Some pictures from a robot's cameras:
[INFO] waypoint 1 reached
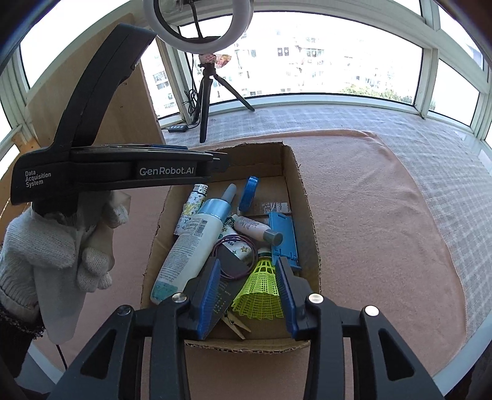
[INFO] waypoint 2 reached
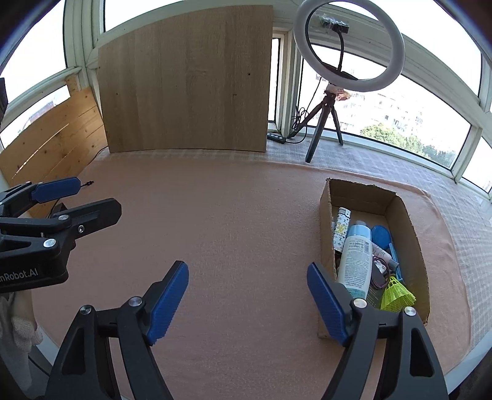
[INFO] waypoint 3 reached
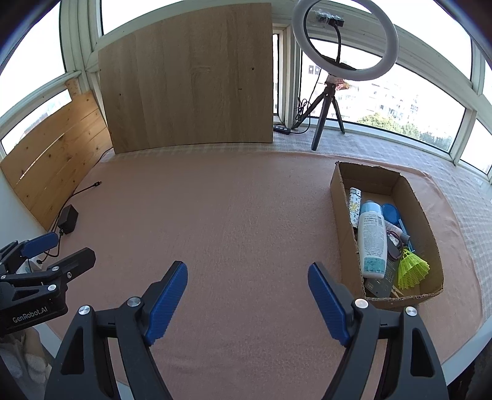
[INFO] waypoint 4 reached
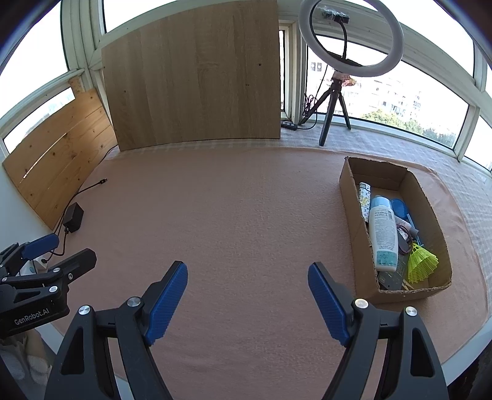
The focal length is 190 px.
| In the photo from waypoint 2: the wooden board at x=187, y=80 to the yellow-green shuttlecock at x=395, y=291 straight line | 60.4 centimetres |
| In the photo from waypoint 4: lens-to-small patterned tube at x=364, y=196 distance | 27.8 centimetres |
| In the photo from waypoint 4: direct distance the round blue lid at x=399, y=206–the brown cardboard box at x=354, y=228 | 13.0 centimetres |
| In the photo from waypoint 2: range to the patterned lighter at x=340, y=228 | 27.2 centimetres |
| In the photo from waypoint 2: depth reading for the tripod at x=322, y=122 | 41.4 centimetres |
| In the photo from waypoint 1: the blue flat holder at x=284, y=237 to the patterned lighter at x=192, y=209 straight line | 12.5 centimetres |
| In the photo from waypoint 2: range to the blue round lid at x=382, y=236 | 27.9 centimetres |
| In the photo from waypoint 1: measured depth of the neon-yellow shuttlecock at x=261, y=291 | 15.3 centimetres |
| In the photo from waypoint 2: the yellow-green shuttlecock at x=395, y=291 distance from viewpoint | 18.6 centimetres |
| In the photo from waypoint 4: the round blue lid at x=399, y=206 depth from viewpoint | 27.8 centimetres |
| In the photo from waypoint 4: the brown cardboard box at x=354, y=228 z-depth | 26.3 centimetres |
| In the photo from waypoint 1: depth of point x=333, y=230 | 24.3 centimetres |
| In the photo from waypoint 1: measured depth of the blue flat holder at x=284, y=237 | 22.7 centimetres |
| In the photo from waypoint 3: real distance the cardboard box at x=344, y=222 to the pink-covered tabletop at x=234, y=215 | 18.6 centimetres |
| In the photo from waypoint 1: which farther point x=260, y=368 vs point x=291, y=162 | point x=291, y=162 |
